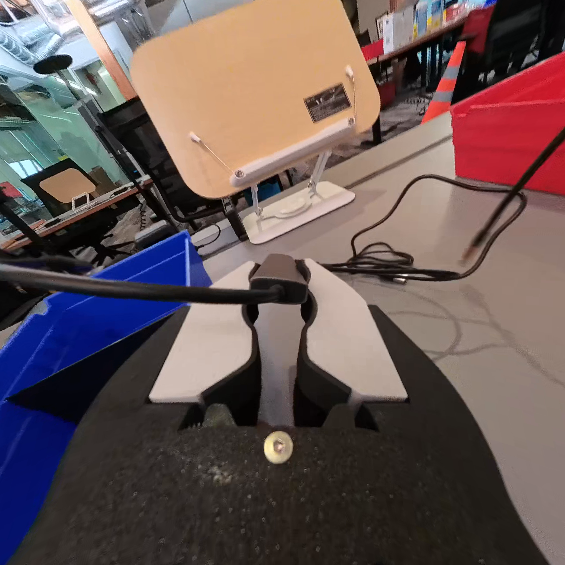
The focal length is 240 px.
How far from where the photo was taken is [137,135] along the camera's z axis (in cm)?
126.0

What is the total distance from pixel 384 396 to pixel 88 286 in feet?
0.257

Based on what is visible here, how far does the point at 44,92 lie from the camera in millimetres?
4263

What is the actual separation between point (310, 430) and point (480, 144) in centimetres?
44.6

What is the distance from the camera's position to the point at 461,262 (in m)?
0.254

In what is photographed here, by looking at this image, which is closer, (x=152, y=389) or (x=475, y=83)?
(x=152, y=389)

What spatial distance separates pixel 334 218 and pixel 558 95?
385 millimetres

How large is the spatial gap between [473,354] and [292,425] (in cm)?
15.5

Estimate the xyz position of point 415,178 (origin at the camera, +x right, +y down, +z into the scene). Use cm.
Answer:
(24.6, -19.4, 44.0)

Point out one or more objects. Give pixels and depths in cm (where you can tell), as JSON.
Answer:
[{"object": "thick black cord", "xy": [122, 287]}, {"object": "blue bin", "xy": [122, 305], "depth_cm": 35.2}, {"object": "wooden book stand", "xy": [253, 92], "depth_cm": 35.9}, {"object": "red bin", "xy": [504, 137], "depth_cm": 29.7}, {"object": "dark grey adapter block", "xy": [279, 275], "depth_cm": 9.0}]

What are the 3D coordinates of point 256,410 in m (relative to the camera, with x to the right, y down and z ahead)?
(-0.023, 0.115, 0.212)

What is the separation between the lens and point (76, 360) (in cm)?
30.6

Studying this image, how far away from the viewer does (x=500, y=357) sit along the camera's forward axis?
0.589 ft

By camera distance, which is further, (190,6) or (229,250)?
(190,6)

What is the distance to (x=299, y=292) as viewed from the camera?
8.7 cm

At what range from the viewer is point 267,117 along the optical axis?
0.364 meters

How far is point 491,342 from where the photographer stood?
0.190 metres

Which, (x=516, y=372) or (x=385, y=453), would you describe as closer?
(x=385, y=453)
